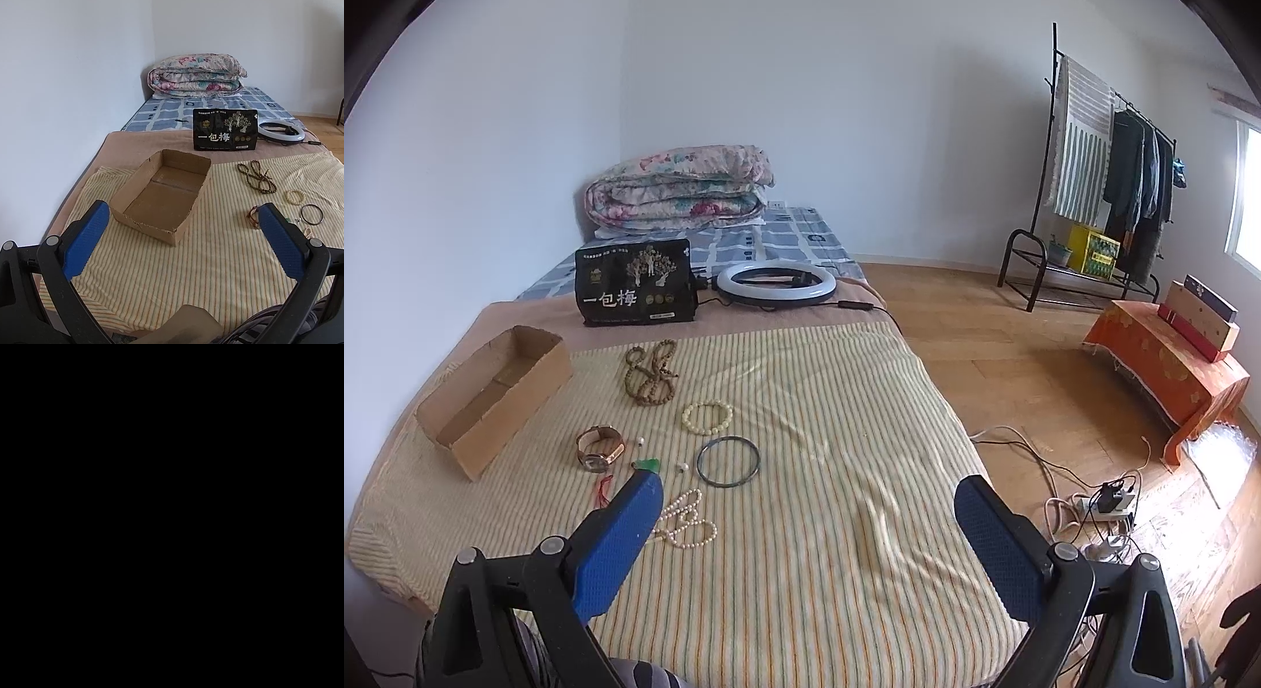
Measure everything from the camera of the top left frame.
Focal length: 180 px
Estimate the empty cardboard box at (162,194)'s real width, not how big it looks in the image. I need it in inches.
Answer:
It's about 6.8 in across.
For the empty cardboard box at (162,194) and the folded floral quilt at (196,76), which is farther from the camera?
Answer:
That's the folded floral quilt.
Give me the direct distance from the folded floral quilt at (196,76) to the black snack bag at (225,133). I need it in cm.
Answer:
Looks like 79.4 cm.
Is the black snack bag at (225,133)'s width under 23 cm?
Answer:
Yes.
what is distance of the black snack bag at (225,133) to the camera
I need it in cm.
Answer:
Estimated at 62.6 cm.
